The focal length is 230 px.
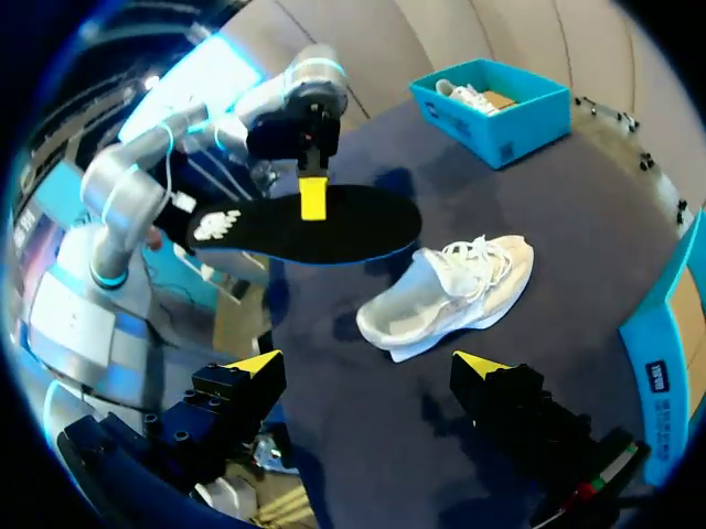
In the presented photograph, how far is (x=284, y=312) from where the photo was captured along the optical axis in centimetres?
53.6

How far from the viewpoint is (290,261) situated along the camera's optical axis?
0.627 ft

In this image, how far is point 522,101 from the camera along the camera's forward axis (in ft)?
1.451

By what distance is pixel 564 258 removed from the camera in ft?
0.958

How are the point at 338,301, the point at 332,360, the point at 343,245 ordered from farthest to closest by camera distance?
1. the point at 338,301
2. the point at 332,360
3. the point at 343,245

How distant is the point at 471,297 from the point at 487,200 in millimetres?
257

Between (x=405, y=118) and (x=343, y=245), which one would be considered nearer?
(x=343, y=245)

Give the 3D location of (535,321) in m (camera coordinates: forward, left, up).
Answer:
(0.284, -0.257, -0.077)

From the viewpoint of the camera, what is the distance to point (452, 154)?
1.661 ft

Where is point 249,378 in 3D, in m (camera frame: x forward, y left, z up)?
(0.068, 0.042, -0.038)

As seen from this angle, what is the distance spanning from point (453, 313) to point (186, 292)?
2.584 metres

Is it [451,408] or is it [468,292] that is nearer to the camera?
[468,292]

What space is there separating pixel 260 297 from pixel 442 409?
186.3 centimetres

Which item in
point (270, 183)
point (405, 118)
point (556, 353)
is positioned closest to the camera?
point (556, 353)

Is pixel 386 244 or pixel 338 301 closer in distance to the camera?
pixel 386 244

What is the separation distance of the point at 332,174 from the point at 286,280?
1.233 ft

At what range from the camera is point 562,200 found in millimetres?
326

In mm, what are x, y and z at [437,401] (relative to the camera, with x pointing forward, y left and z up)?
(306, -106, -201)

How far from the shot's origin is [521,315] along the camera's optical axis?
0.984ft

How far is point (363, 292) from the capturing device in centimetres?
45.6

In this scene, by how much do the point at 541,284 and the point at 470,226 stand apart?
17.3 centimetres

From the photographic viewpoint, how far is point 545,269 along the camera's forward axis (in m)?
0.305

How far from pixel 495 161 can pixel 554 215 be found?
0.174m
